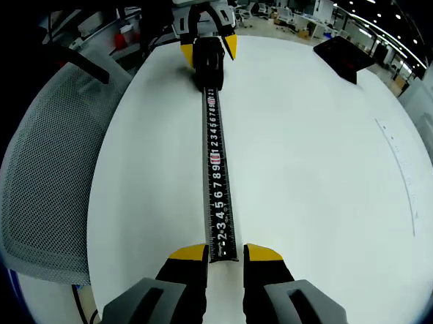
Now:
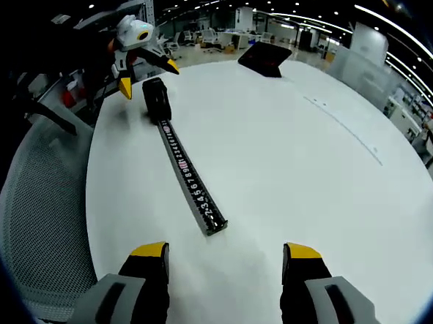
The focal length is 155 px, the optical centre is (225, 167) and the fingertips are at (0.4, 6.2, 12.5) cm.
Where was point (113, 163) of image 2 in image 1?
[141, 123]
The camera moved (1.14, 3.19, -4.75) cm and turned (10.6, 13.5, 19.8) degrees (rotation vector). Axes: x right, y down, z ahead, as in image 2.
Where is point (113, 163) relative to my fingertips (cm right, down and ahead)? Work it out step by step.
In image 1: (141, 123)
Lens distortion: too large to triangulate
Estimated depth ≈ 22.2 cm
Right of the camera ≈ -19.6 cm
Down from the camera ≈ -0.8 cm
Offset = (right, down, depth) - fingertips = (-19.6, -0.8, 22.2) - (0.4, 6.2, 12.5) = (-20.0, -7.0, 9.7) cm
Would closing now pinch that exact spot? no
